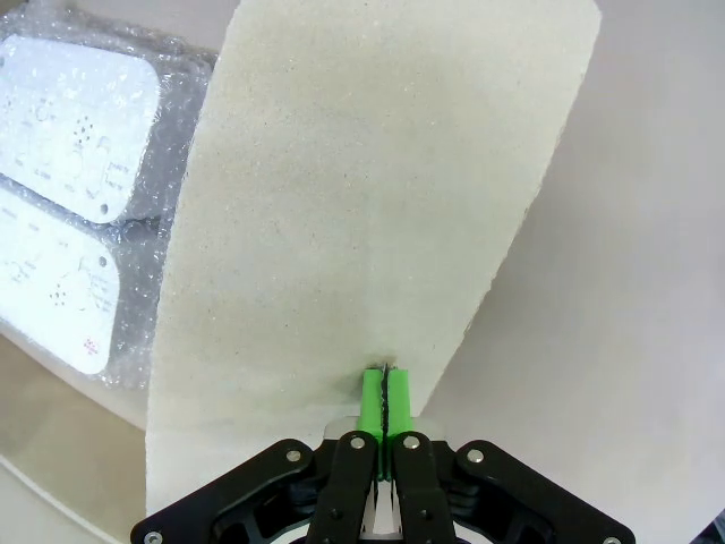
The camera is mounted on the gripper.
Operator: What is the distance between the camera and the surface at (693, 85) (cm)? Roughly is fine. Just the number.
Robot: 15
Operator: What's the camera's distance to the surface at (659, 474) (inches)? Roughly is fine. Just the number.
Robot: 9
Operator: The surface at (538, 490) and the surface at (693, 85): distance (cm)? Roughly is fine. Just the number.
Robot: 22
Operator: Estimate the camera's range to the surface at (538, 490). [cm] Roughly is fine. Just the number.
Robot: 8
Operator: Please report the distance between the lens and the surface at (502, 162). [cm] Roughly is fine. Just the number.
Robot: 11
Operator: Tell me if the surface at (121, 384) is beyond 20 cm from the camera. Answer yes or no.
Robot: Yes.
